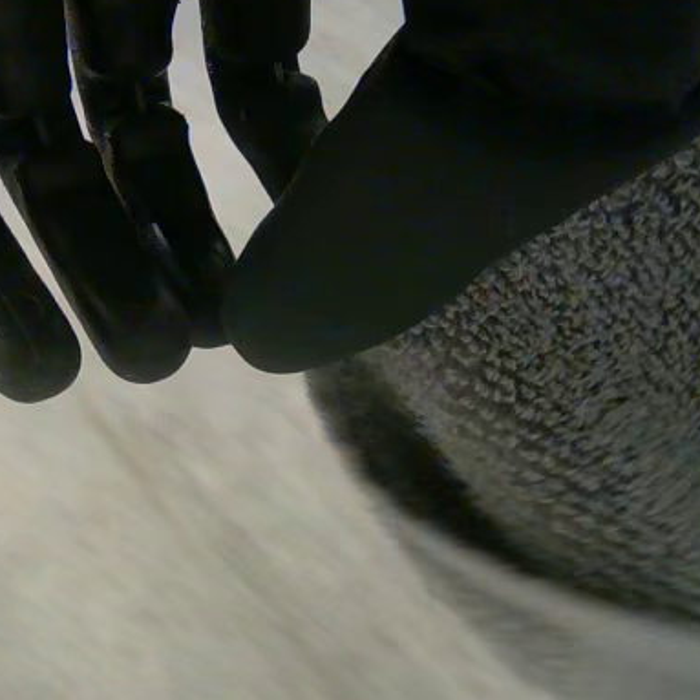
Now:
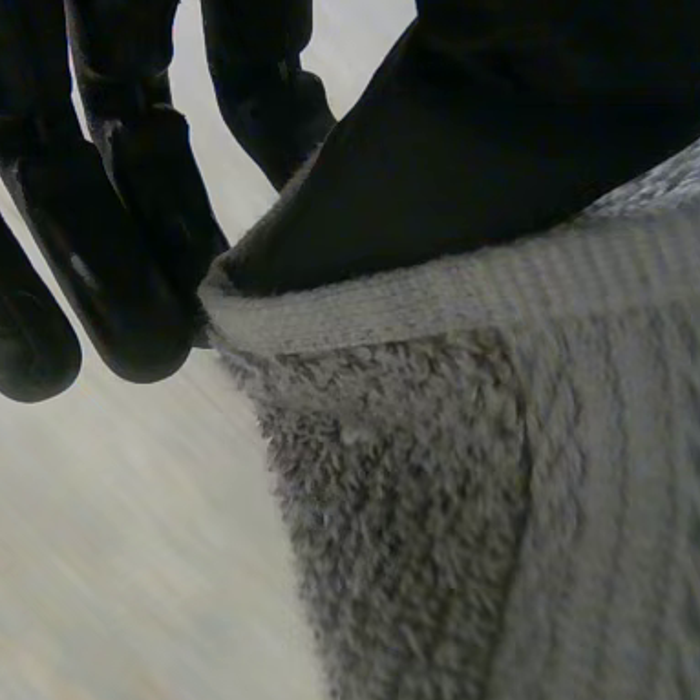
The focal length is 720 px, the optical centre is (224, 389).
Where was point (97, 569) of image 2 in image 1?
out of view
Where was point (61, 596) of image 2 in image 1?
out of view
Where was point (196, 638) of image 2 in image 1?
out of view
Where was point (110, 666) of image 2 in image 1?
out of view
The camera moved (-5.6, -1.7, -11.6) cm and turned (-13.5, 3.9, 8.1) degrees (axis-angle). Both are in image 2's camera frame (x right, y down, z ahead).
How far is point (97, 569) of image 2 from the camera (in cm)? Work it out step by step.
In image 1: out of view, so can't triangulate
Estimated depth ~ 70.1 cm
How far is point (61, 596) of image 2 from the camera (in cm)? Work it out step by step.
In image 1: out of view, so can't triangulate
Estimated depth ~ 69.3 cm
